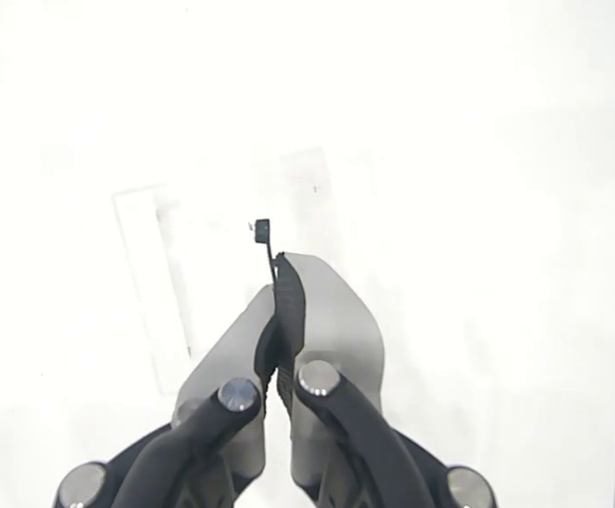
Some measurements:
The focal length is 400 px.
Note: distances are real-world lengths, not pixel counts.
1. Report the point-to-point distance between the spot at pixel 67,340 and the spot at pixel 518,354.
about 0.250 m
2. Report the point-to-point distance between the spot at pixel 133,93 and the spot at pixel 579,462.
about 0.312 m
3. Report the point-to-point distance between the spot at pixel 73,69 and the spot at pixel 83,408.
about 0.184 m
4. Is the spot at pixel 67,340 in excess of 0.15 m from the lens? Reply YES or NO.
YES
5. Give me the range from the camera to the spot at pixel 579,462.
about 0.209 m
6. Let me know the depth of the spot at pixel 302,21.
about 0.206 m
